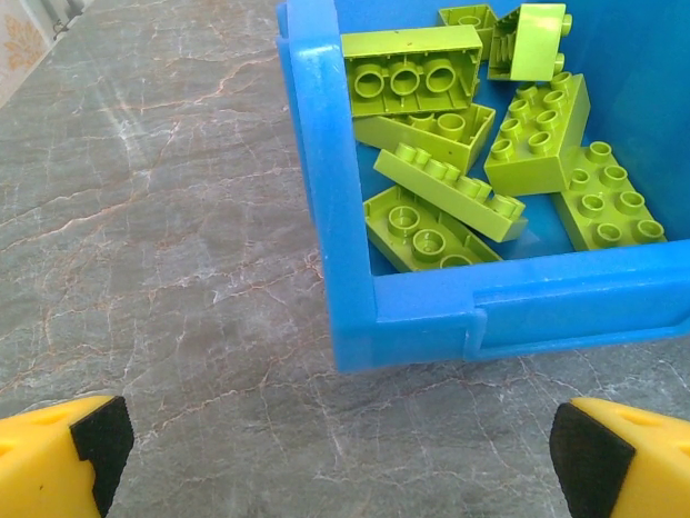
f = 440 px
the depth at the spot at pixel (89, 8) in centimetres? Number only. 36.4
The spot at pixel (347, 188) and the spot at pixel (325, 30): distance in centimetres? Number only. 3.3
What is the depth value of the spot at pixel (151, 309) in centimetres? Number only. 18.4
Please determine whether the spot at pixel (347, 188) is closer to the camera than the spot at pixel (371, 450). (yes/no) Yes
